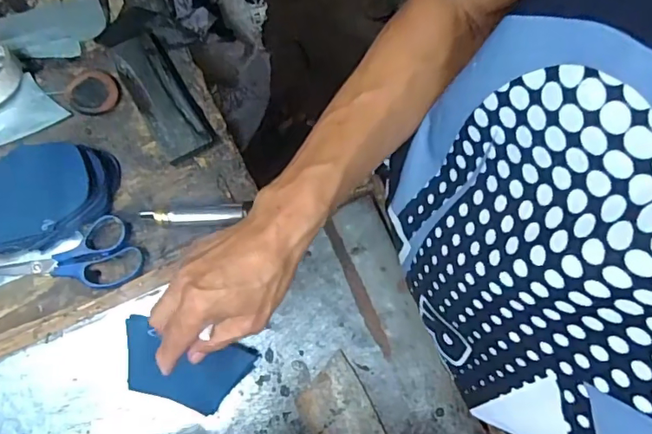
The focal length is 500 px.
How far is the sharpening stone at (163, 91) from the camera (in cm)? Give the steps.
Edge pixels: (128, 39), (195, 155)
Actual span ≈ 14.5 cm
Span in the image = √((195 − 128)² + (155 − 39)²) = 134 px
Distance = focal length × actual span ÷ span in the image = 500 × 14.5 ÷ 134 = 54.1 cm
